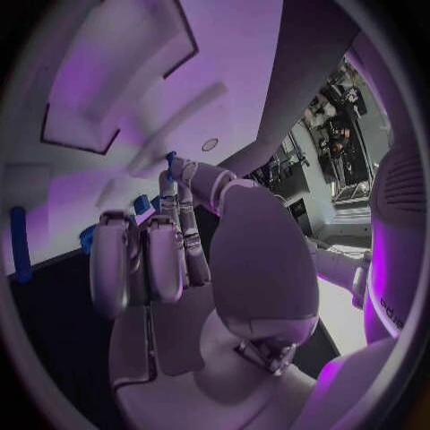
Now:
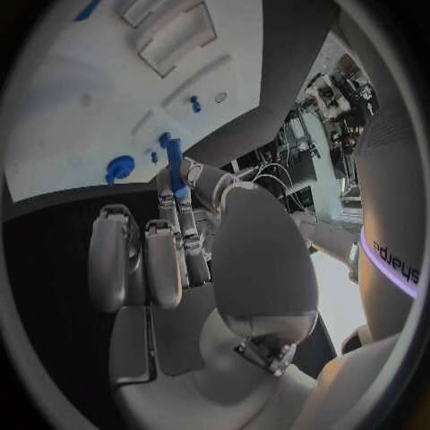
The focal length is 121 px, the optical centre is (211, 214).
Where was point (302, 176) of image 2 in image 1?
[294, 189]
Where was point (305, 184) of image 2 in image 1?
[298, 197]
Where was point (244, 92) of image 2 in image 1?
[240, 131]
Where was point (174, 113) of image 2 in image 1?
[147, 175]
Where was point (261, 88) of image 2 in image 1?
[260, 121]
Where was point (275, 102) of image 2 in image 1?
[273, 132]
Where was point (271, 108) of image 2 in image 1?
[268, 139]
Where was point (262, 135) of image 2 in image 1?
[255, 163]
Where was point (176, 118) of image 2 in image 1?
[153, 178]
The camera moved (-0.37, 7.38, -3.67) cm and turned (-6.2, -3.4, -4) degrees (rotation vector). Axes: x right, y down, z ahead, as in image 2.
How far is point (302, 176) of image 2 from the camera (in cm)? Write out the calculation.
In image 1: (294, 189)
Lens distortion: too large to triangulate
Depth ≈ 118.8 cm
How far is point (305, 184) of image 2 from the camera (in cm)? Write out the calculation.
In image 1: (298, 197)
Lens distortion: too large to triangulate
Depth ≈ 118.1 cm
